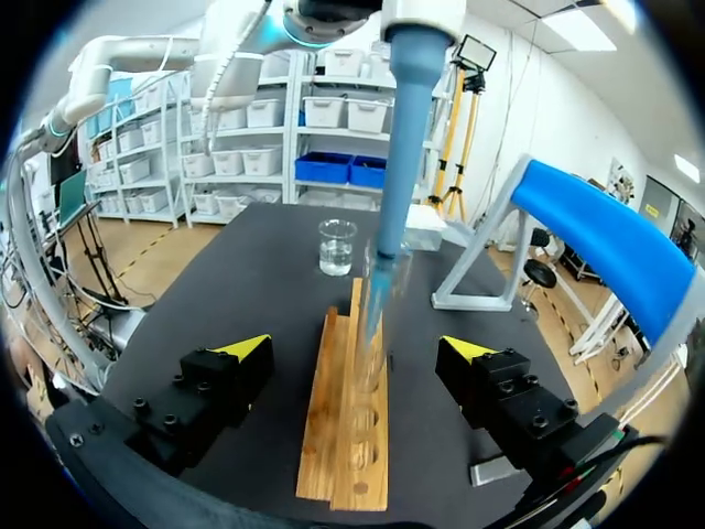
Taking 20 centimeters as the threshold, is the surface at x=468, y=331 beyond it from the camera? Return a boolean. True
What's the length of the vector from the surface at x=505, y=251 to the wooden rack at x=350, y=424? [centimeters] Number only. 279
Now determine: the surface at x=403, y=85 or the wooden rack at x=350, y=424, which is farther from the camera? wooden rack at x=350, y=424
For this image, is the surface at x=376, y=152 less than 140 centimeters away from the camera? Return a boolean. False
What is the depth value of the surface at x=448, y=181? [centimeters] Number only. 214
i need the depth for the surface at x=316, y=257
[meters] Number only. 0.46
